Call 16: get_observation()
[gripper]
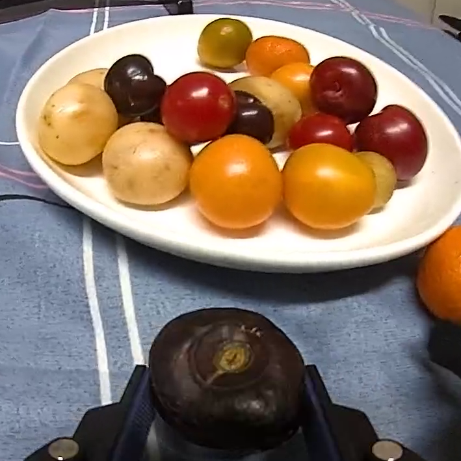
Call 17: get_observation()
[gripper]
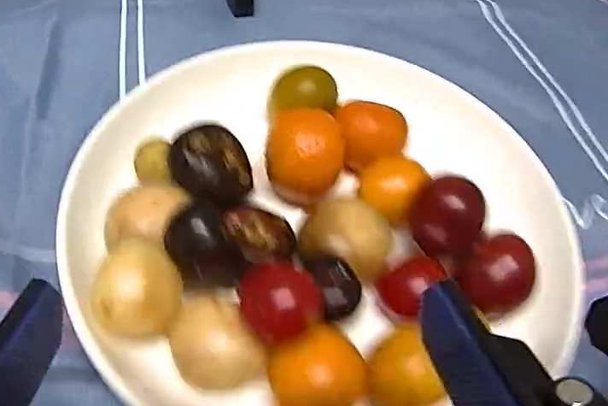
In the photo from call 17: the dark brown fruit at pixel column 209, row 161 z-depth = 24 cm
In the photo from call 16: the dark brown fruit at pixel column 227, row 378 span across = 4 cm
